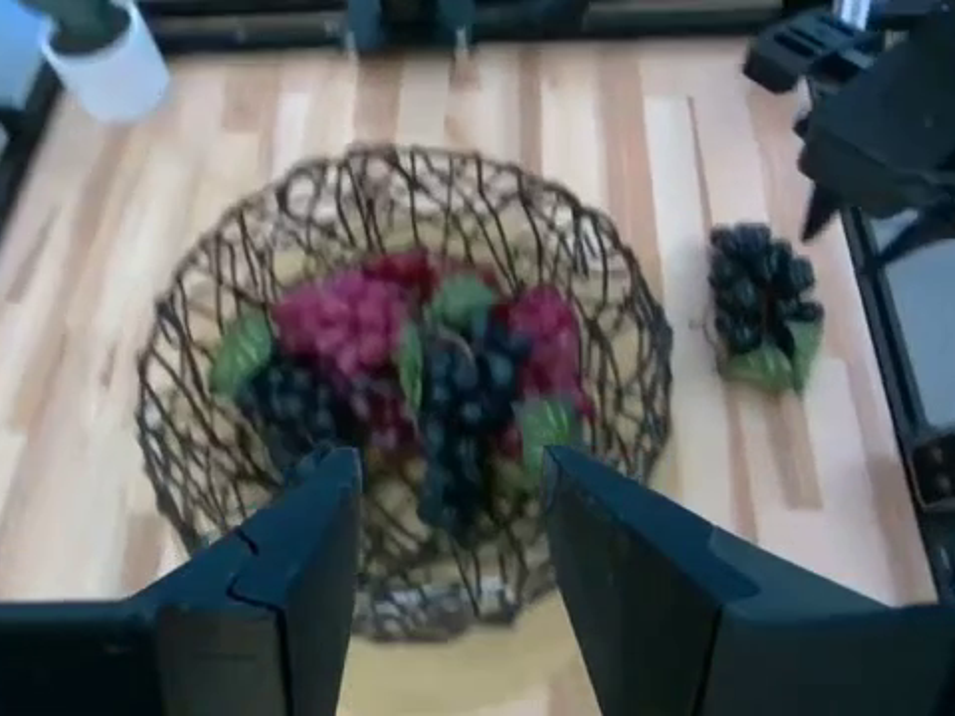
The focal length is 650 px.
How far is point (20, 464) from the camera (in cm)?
49.1
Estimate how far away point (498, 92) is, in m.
0.602
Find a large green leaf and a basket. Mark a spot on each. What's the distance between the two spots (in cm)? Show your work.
Large green leaf: pixel (466, 297), depth ~ 39.7 cm
Basket: pixel (386, 199), depth ~ 46.8 cm
Offset across the image ~ 9.2 cm
Depth offset = 46.8 - 39.7 = 7.1 cm
Total distance = sqrt(offset across the image**2 + depth offset**2) = sqrt(9.2**2 + 7.1**2) = 11.6 cm
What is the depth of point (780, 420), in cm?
44.0
